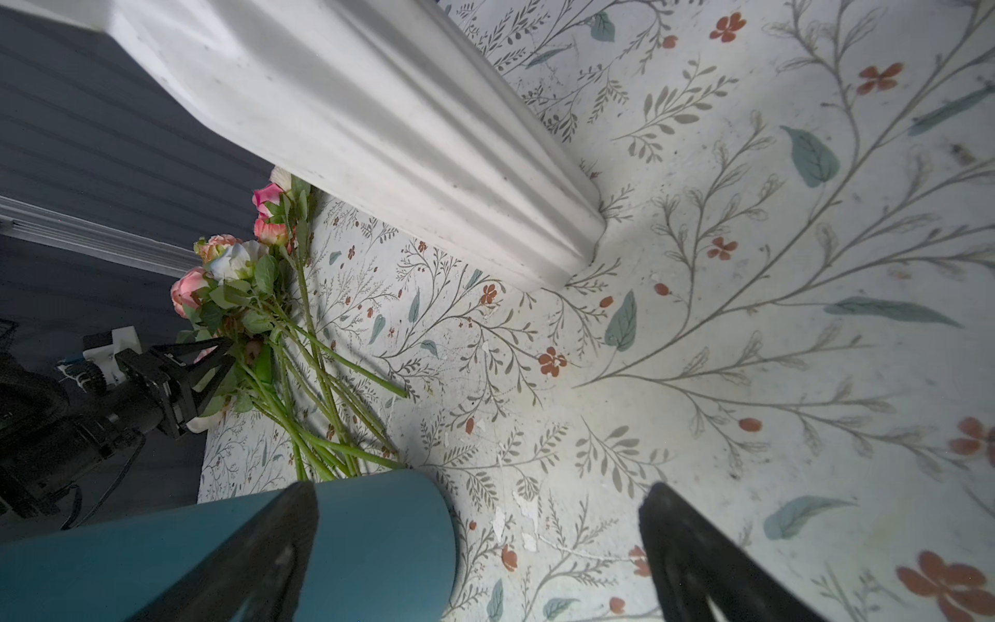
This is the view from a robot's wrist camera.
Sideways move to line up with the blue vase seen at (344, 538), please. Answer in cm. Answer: left by 7.1
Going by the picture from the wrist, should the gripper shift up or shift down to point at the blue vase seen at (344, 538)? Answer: down
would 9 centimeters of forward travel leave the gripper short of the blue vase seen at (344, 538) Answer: no
